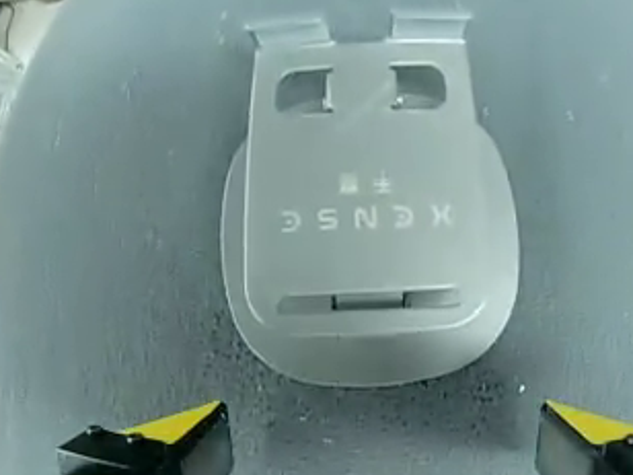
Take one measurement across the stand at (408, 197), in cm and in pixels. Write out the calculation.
True span ≈ 8.6 cm
Opposite edges: (222, 210), (511, 190)
Span in the image = √((511 − 222)² + (210 − 190)²) = 290 px
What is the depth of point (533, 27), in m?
0.131
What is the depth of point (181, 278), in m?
0.121
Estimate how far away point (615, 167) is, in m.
0.126
